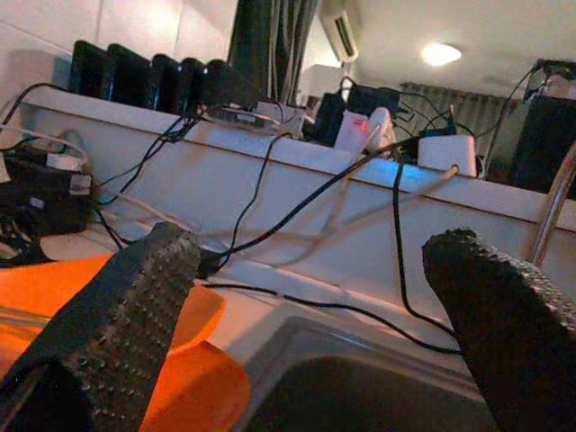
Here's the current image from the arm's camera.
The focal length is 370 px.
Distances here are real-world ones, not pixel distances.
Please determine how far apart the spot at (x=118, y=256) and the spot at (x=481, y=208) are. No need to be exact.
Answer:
~49 centimetres
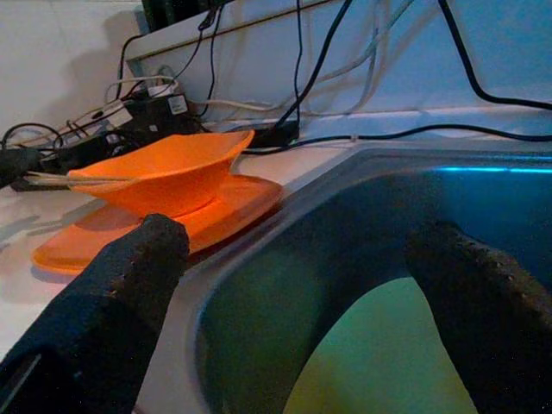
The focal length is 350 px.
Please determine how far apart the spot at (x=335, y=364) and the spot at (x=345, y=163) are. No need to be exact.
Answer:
~24 centimetres
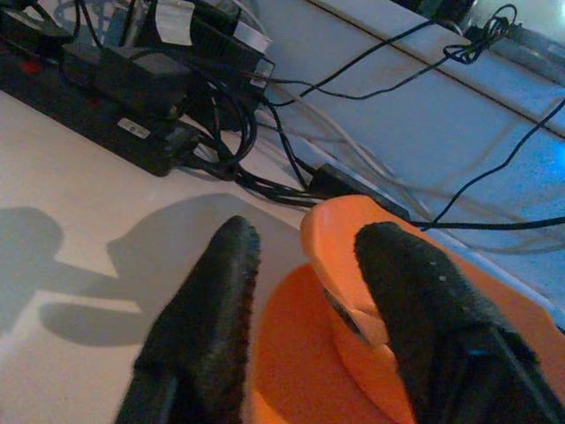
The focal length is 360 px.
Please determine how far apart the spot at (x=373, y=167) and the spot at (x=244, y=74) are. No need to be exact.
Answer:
~21 centimetres
